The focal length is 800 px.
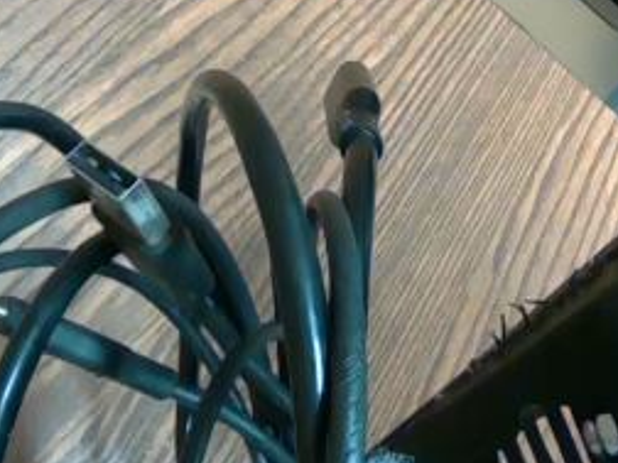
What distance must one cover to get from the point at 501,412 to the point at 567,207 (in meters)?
0.281

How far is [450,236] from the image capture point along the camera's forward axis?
1.100 ft

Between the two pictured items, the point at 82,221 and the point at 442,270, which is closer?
the point at 82,221

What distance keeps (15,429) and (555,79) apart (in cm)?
30.6

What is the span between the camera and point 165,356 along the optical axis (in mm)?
250

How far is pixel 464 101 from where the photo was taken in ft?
1.178

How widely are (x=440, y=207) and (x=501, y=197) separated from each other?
1.61 inches

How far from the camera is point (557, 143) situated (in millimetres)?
394

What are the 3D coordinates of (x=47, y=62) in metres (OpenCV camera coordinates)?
(-0.080, -0.052, 0.250)

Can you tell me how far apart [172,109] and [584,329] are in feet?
0.620

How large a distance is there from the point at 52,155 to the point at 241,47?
0.085 m

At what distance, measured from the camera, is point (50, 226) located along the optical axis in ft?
0.780

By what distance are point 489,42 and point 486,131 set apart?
46 mm

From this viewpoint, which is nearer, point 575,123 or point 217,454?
point 217,454

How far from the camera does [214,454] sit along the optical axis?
0.826ft

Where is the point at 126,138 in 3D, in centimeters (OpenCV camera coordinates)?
(-5.8, -3.0, 26.0)

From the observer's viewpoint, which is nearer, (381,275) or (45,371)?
(45,371)

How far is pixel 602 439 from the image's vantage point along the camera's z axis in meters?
0.115

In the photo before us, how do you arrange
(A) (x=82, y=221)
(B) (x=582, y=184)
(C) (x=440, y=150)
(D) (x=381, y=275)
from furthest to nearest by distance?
(B) (x=582, y=184) → (C) (x=440, y=150) → (D) (x=381, y=275) → (A) (x=82, y=221)

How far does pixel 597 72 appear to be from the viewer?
4.31 inches

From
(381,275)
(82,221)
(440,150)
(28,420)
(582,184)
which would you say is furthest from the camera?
(582,184)

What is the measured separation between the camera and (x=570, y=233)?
0.383 meters

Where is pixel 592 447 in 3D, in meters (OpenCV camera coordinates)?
(0.042, 0.032, 0.116)
